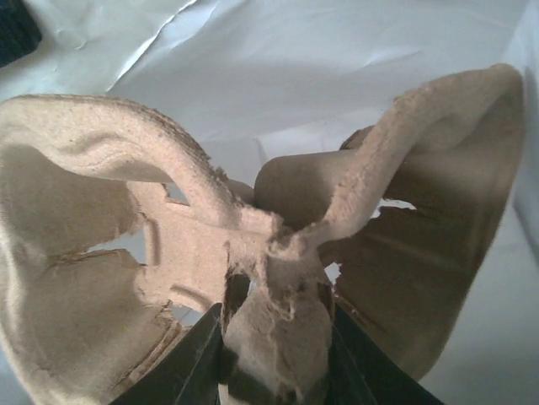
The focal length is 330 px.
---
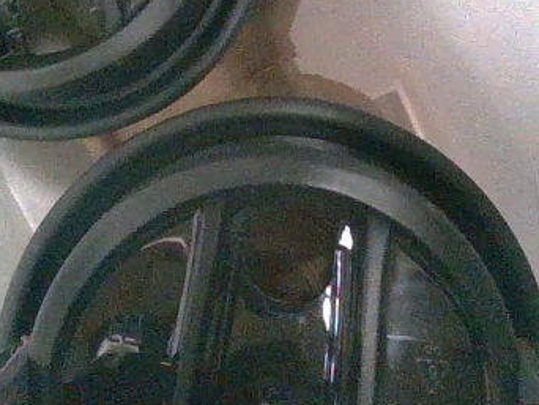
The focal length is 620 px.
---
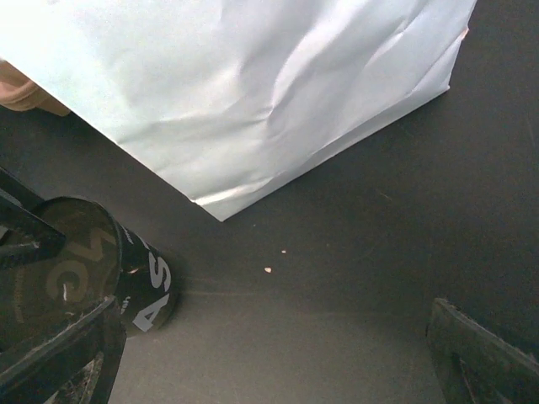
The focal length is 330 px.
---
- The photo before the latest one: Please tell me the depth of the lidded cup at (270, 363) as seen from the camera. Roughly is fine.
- Maybe 10 centimeters.
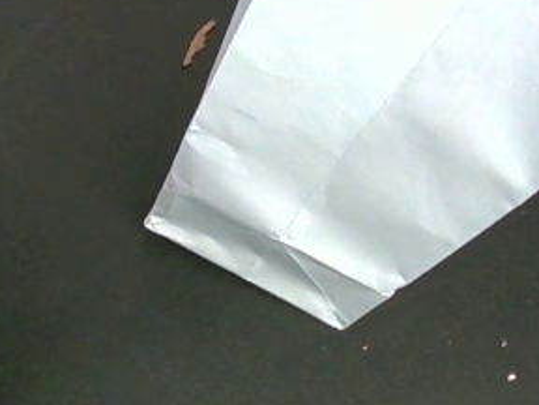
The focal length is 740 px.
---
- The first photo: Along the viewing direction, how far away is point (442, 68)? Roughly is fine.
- Roughly 33 centimeters from the viewpoint.
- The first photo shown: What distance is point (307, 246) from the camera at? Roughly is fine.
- Maybe 8 centimeters.
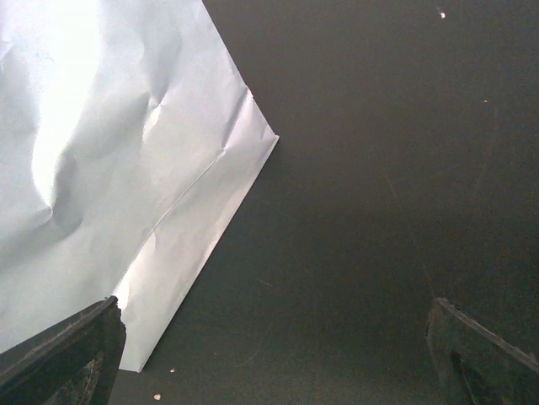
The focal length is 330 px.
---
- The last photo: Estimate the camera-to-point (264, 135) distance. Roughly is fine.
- About 26 centimeters.
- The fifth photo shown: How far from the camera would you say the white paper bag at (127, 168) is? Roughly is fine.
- 17 centimeters.
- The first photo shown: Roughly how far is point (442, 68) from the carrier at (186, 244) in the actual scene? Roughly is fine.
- I get 33 centimeters.
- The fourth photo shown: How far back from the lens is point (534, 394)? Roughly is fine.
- 38 centimeters.
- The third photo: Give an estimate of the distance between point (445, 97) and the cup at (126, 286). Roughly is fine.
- 26 centimeters
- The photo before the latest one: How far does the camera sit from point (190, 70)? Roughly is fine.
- About 41 centimeters from the camera.
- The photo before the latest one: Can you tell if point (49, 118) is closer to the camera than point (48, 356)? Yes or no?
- No
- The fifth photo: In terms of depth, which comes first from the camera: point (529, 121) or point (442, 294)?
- The nearer one is point (442, 294).
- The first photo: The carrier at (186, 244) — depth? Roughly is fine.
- Around 13 centimeters.
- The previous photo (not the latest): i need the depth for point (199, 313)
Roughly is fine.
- That's 35 centimeters.
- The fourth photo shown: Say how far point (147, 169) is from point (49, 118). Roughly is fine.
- It's about 6 centimeters.
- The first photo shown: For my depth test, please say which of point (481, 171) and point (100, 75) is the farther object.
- That's point (100, 75).
